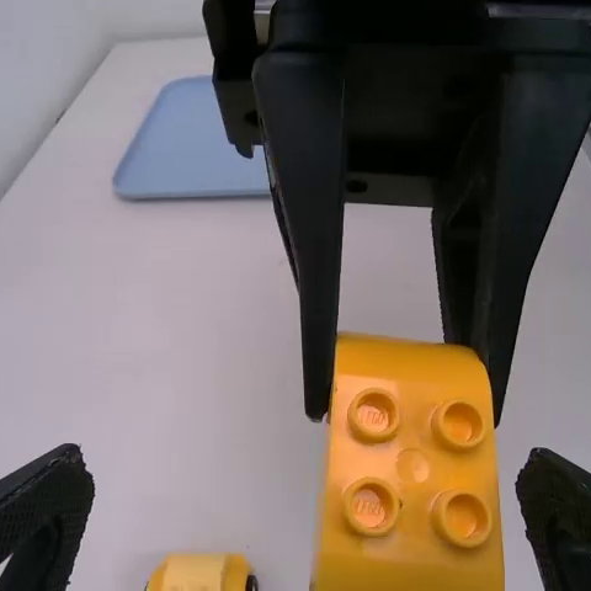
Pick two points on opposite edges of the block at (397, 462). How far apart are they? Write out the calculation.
Real size ≈ 3.1 cm
Edge pixels: (326, 462), (495, 462)
Size in pixels = 495 - 326 = 169 px
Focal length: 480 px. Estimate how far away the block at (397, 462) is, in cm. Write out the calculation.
Distance from the camera = focal length × real size / size in pixels = 480 × 3.1 / 169 = 8.8 cm
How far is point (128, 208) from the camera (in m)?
0.525
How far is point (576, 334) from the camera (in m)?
0.376
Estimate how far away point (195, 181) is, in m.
0.544
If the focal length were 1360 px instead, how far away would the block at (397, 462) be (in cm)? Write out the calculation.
Distance from the camera = focal length × real size / size in pixels = 1360 × 3.1 / 169 = 24.9 cm
